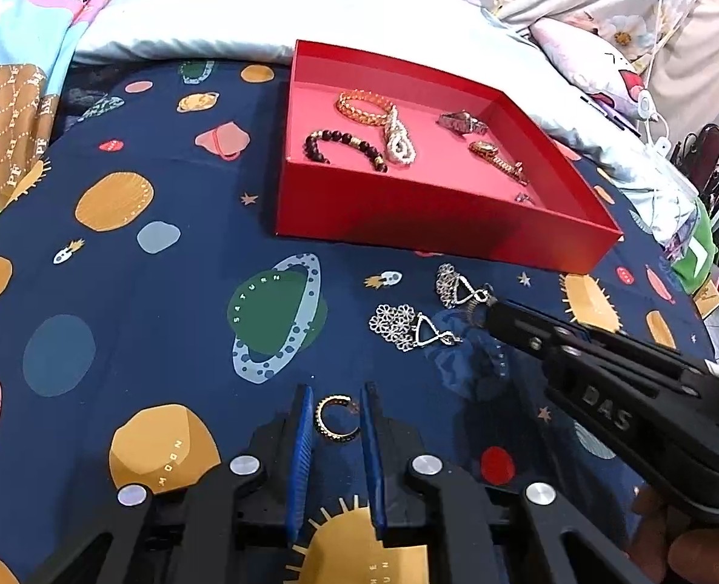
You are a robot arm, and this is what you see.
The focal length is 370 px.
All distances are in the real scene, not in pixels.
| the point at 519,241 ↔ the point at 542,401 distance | 10.0 cm |
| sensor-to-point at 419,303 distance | 20.0 cm |
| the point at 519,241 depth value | 22.3 cm |
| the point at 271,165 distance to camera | 24.2 cm |
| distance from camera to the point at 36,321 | 13.1 cm |
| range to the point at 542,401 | 18.5 cm |
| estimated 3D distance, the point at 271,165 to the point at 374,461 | 21.4 cm |
